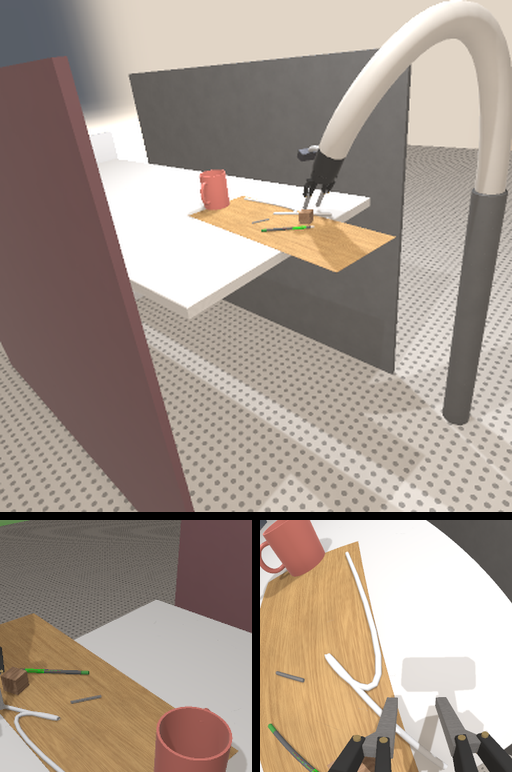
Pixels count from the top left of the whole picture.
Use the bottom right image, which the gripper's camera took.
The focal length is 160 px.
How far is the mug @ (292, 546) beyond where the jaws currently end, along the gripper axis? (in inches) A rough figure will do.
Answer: 3 in
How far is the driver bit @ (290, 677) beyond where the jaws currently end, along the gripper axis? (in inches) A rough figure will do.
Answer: 1 in
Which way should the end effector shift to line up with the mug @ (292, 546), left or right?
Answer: left
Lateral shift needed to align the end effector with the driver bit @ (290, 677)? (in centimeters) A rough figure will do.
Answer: left 15 cm
